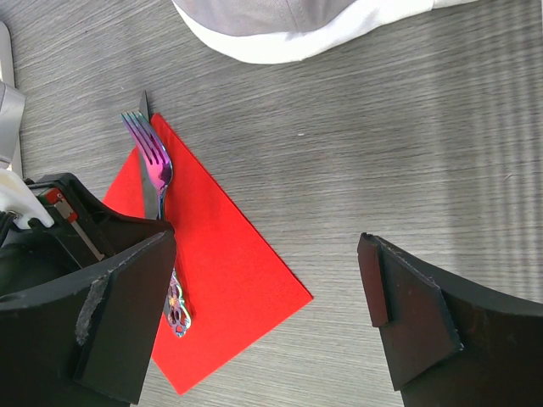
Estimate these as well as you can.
From the viewpoint of this photo, point (471, 103) is 7.2in away.
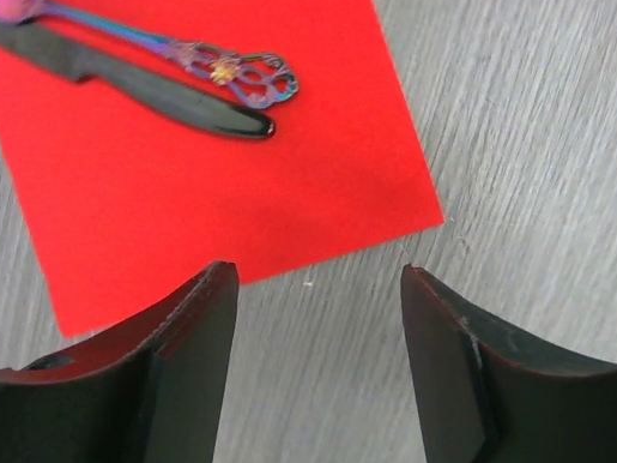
From the viewpoint of this photo, point (187, 324) is 3.8in away.
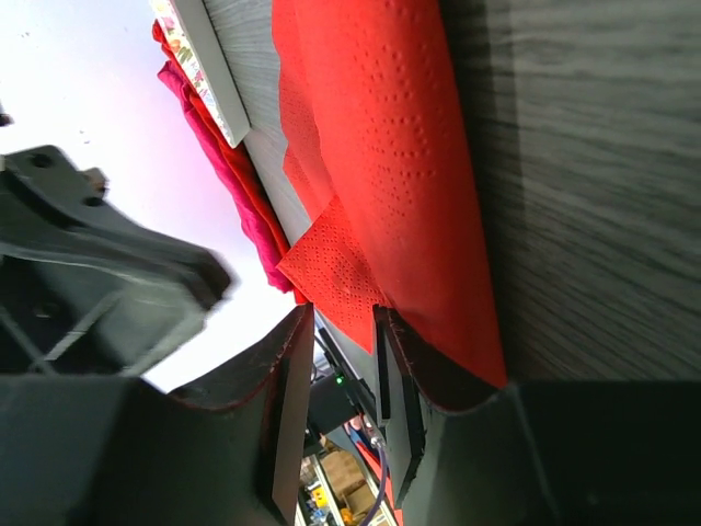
From the viewpoint of this photo, point (124, 181) is 23.5in away.
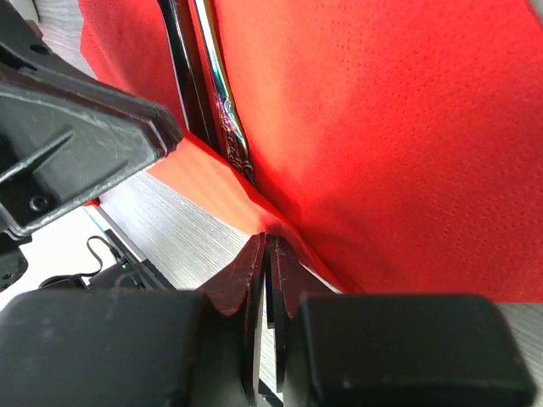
From the viewpoint of this photo, point (123, 270) is 19.3in away.
